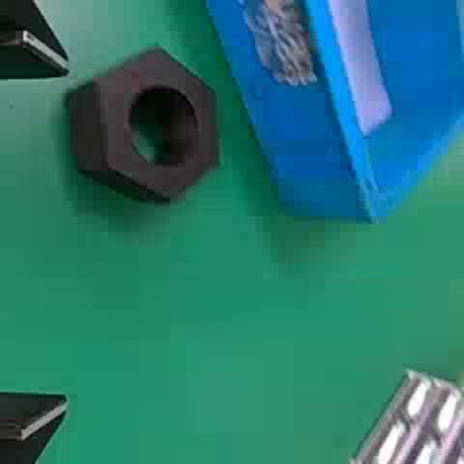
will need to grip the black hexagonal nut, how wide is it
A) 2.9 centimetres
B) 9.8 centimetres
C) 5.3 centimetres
B
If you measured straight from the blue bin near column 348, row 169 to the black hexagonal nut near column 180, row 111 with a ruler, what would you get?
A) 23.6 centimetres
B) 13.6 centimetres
B
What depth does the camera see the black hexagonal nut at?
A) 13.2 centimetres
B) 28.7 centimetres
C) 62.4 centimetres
B
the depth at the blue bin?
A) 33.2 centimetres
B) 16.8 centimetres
A
